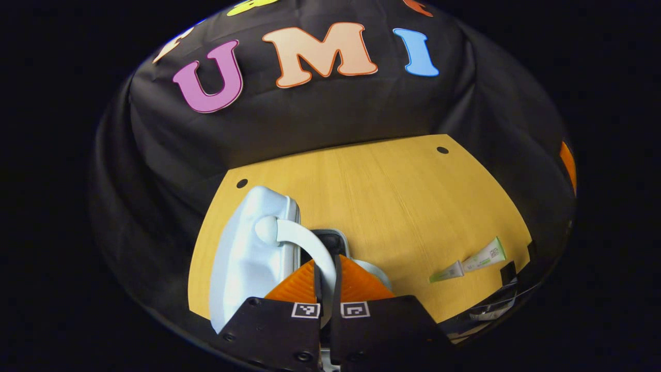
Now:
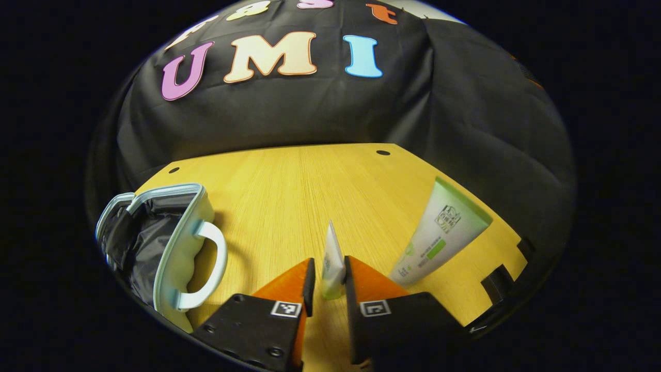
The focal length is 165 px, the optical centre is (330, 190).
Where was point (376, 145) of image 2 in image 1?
[433, 138]
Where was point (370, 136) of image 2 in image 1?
[427, 129]
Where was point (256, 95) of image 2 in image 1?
[320, 99]
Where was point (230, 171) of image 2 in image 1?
[319, 183]
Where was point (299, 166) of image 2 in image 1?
[383, 173]
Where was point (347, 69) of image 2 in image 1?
[407, 68]
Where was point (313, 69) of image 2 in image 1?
[374, 68]
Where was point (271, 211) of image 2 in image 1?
[386, 225]
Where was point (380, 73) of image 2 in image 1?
[437, 72]
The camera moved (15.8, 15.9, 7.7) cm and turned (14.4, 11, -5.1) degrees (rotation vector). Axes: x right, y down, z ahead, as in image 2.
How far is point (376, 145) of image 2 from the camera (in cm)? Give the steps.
In image 1: (433, 138)
Lens distortion: too large to triangulate
Depth ~ 66.2 cm
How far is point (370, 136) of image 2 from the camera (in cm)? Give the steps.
In image 1: (427, 129)
Lens distortion: too large to triangulate
Depth ~ 66.6 cm
